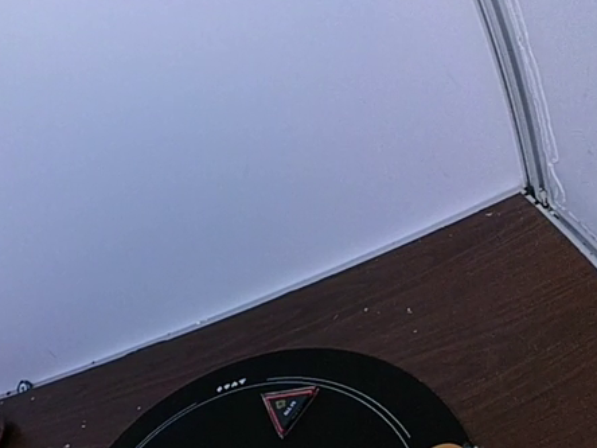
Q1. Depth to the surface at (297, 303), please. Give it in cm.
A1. Around 63.1 cm

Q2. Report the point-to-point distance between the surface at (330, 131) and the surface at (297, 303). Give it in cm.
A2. Around 23.9 cm

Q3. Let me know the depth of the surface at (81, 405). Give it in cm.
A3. Around 63.1 cm

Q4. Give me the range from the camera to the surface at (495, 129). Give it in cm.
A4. Around 59.0 cm

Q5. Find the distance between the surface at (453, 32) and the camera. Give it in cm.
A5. Around 52.8 cm

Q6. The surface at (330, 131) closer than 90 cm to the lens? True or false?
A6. True

